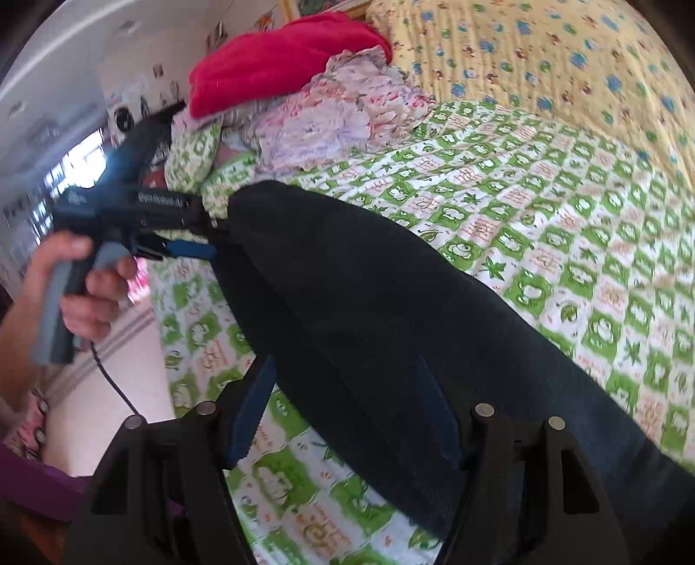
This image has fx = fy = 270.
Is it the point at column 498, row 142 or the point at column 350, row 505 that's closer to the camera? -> The point at column 350, row 505
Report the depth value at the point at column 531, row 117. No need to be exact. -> 352 mm
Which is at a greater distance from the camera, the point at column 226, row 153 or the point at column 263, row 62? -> The point at column 226, row 153
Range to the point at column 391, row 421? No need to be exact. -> 137 mm
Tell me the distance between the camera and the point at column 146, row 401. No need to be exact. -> 1071 mm
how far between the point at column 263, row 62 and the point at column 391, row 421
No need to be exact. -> 647 mm
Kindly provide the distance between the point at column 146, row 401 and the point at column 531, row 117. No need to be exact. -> 1899 mm
